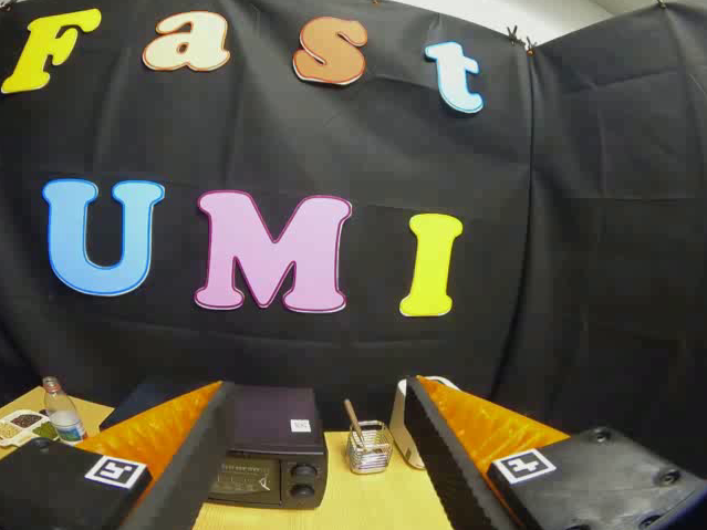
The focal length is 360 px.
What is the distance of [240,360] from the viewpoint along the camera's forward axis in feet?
2.642

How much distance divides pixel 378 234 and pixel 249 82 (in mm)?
546

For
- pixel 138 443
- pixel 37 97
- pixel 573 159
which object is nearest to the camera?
pixel 138 443

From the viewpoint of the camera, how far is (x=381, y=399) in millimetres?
912

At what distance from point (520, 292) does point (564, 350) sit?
9.88 inches

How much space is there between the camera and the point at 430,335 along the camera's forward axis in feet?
3.087

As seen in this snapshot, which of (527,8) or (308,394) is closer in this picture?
(308,394)

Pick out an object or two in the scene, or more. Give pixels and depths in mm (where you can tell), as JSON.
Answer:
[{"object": "dark toaster oven", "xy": [271, 457], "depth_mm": 402}, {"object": "white container", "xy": [399, 428]}, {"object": "small divided dish", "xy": [21, 426]}, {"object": "wooden table", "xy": [314, 527]}]

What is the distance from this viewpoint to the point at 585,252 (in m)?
0.880

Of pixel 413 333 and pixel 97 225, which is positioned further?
pixel 413 333

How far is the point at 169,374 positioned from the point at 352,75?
0.993 metres

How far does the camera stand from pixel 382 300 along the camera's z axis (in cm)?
89.3

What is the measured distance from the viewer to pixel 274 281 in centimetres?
81.4

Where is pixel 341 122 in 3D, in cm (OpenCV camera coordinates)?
(-2.6, -40.7, 83.9)

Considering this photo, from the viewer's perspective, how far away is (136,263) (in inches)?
28.51

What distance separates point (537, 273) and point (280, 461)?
90.9 cm

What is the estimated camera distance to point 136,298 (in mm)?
729

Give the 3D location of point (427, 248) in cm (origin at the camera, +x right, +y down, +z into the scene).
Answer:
(19.1, -4.7, 92.0)
